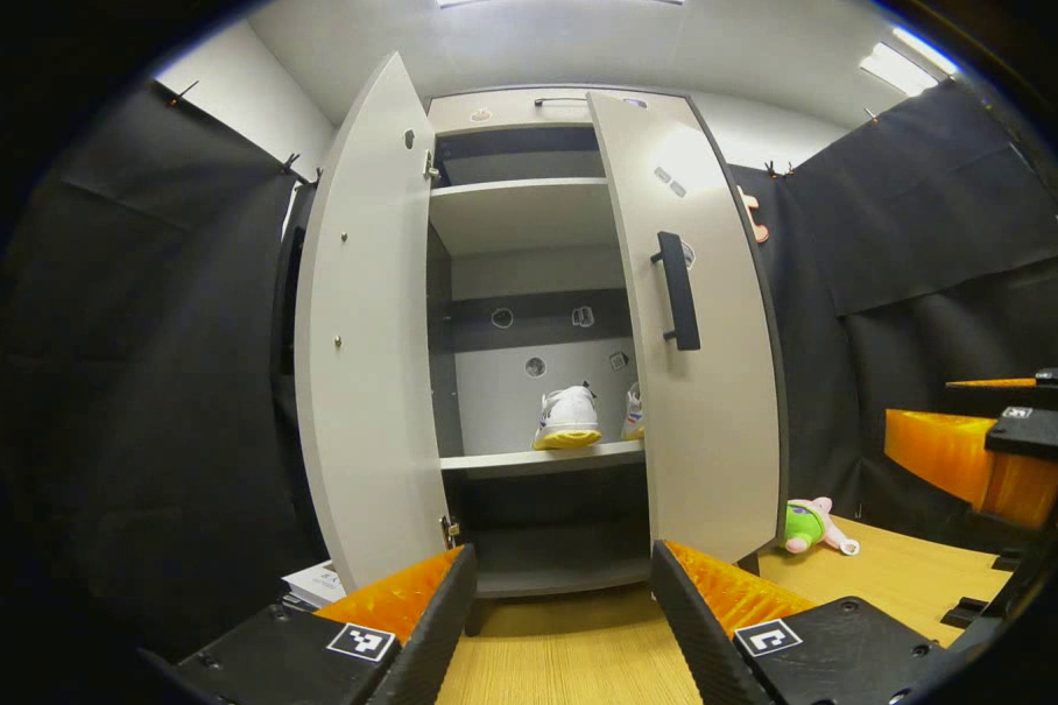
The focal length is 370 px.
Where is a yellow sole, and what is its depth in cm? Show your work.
Pixel: (565, 438)
Endpoints: (533, 442), (601, 436)
Span in pixels = √((601 − 533)² + (442 − 436)²) = 68 px
Actual span ≈ 8.0 cm
Distance = focal length × actual span ÷ span in pixels = 370 × 8.0 ÷ 68 = 43.5 cm
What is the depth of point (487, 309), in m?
0.710
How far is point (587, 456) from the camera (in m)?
0.421
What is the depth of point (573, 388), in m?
0.438
